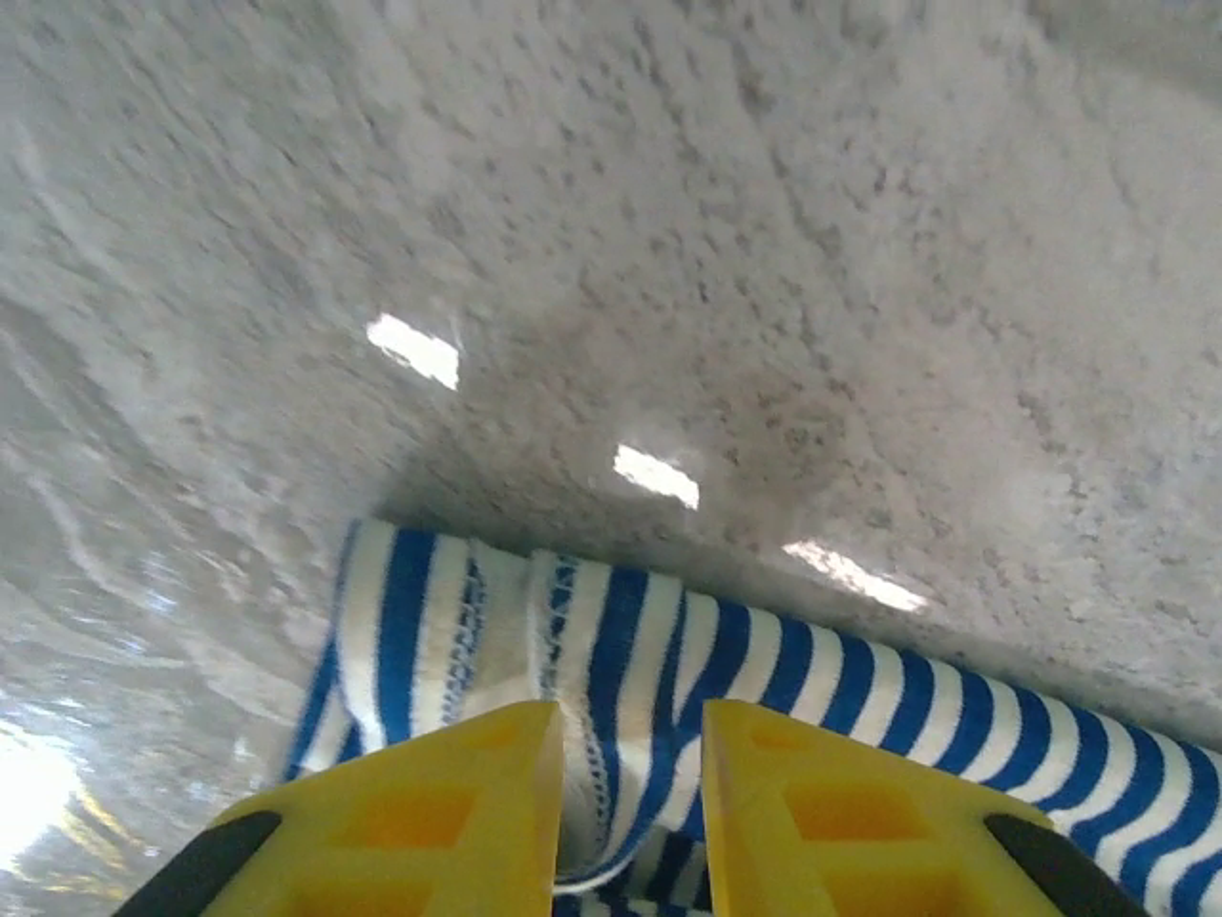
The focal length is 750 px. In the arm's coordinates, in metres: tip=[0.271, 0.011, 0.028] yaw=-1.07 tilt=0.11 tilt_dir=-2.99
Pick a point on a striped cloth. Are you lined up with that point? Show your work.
Striped cloth: pixel (451, 629)
Spot straight below the gripper: (631, 729)
Error right in the image ≈ -0.022 m
Error up in the image ≈ 0.012 m
Image right, in the arm's axes = (cos(yaw), sin(yaw)) = (cos(-1.07), sin(-1.07)) = (0.480, -0.877)
Image up, in the arm's axes = (-sin(yaw), cos(yaw)) = (0.877, 0.480)
Move = error right × image right + error up × image up = -0.022 × (0.480, -0.877) + 0.012 × (0.877, 0.480) = (0.000, 0.025) m
Goal = tip + move = (0.271, 0.011) + (0.000, 0.025) = (0.271, 0.036) m
Distance to move = √(0.000² + 0.025²) = 0.025 m
Lined up (within 0.02 m)? 0.025 ≥ 0.02, so no
